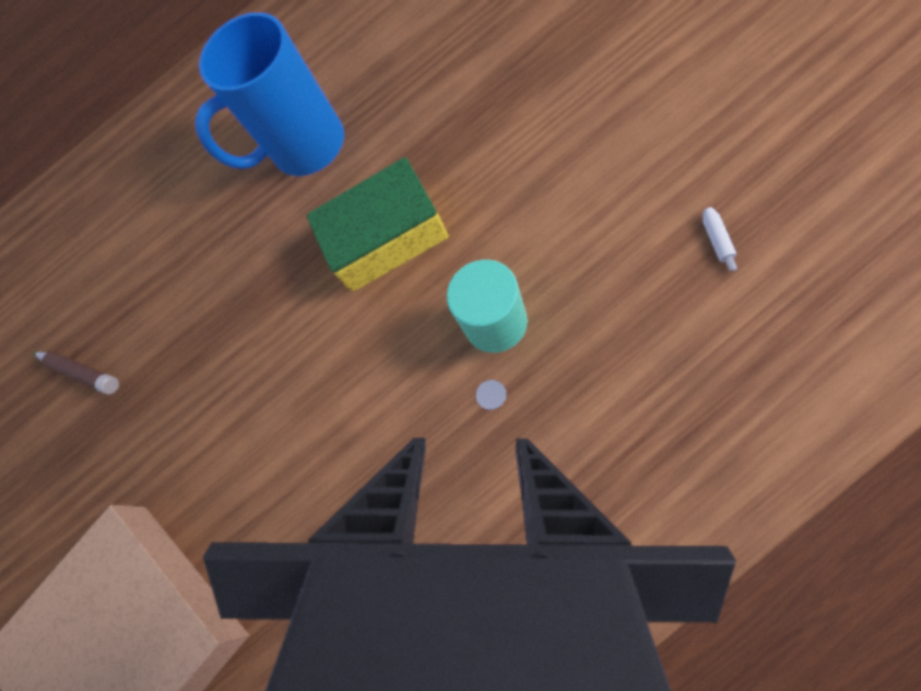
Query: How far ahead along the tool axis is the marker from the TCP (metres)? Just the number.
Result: 0.265
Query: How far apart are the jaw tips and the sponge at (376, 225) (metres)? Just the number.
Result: 0.277
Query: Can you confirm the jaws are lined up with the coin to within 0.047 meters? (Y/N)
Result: N.
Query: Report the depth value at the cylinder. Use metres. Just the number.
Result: 0.357
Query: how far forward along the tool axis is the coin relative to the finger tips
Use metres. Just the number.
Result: 0.191
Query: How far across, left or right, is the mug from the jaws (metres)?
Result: left 0.157
